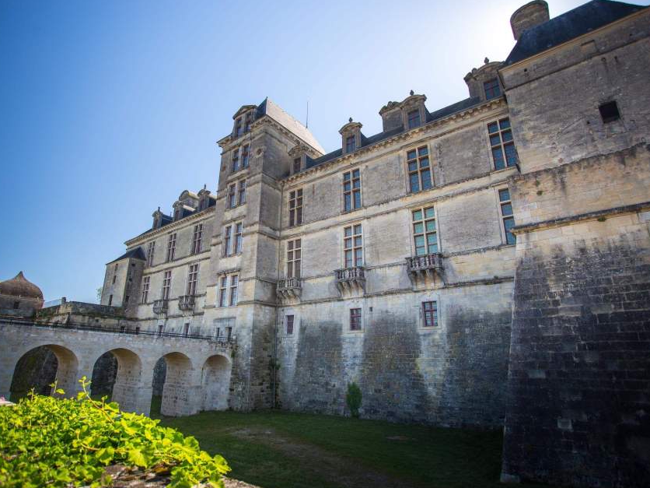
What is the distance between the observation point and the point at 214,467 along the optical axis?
2.74 metres

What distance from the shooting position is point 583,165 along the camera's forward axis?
10239 mm

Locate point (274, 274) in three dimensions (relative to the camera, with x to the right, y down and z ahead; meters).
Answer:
(-3.20, 1.91, 22.00)

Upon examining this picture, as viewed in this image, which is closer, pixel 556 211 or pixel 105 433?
pixel 105 433

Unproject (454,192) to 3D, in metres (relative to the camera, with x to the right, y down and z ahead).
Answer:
(6.05, -2.41, 16.70)

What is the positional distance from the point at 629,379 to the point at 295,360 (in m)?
14.9

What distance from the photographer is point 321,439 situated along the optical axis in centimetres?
1253

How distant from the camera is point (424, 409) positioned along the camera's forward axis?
585 inches

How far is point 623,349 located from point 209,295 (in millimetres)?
20705

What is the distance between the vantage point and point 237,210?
23754mm

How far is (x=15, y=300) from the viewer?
33.2 metres

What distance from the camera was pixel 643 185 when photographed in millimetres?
9282

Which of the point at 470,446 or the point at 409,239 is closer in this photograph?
the point at 470,446

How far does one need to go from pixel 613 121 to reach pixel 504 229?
5.47 m

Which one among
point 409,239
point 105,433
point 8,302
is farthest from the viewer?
point 8,302

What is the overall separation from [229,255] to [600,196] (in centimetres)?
1907

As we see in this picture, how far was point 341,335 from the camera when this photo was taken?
18.2 metres

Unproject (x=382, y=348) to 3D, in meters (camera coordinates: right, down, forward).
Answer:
(2.72, 4.95, 16.74)

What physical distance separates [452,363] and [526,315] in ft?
19.4

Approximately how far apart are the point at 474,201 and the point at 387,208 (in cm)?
433

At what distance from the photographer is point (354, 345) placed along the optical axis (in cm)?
1767

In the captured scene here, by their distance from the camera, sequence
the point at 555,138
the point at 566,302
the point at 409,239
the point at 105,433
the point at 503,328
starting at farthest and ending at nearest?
the point at 409,239
the point at 503,328
the point at 555,138
the point at 566,302
the point at 105,433

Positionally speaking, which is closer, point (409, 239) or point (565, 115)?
point (565, 115)
